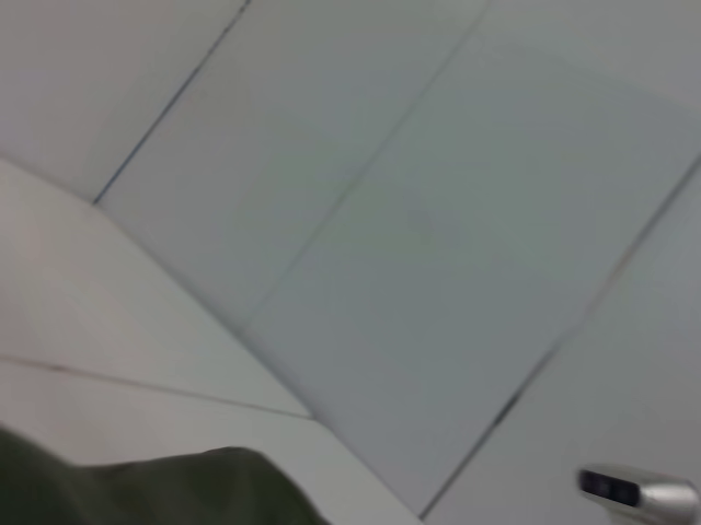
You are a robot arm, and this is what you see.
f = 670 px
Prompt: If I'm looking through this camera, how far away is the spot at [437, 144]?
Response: 91.5 centimetres.

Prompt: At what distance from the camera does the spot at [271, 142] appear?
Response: 102.0 centimetres.

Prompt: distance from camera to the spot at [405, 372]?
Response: 85.7 centimetres.

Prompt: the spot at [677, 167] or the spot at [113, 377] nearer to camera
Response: The spot at [113, 377].

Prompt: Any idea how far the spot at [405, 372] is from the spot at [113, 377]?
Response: 41.1 centimetres.

